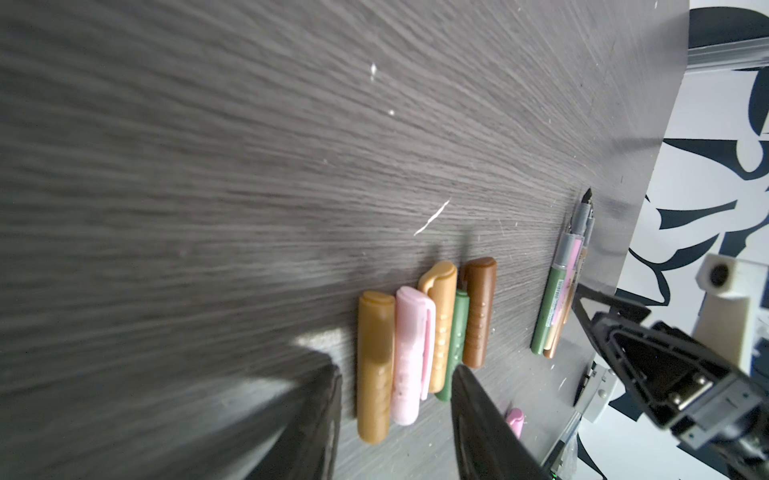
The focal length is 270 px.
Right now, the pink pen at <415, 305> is 27 mm from the gripper tips.
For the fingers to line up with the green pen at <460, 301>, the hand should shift 32 mm to the right.
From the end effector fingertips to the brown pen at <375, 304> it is 28 mm.
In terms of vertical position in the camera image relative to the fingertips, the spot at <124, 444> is further down.
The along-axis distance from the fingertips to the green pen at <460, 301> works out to 35 mm.
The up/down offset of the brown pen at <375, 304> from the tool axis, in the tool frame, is 26 mm up.
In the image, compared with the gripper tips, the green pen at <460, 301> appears higher.
